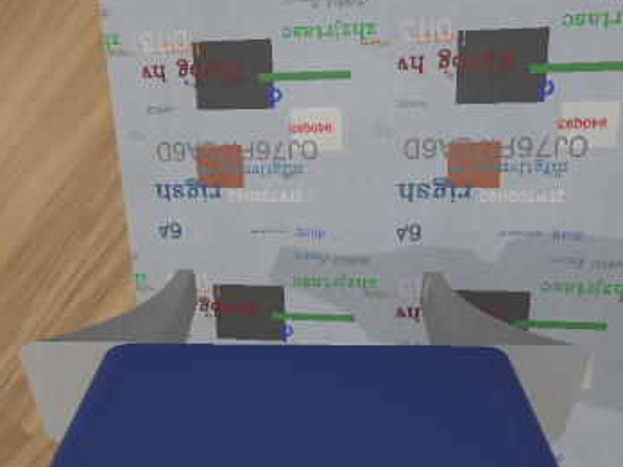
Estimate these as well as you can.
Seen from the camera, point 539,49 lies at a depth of 14 cm.
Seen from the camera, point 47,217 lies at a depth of 18 cm.
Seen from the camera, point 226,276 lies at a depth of 18 cm.
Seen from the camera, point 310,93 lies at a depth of 15 cm.
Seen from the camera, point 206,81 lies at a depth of 16 cm.
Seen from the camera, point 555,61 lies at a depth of 14 cm.
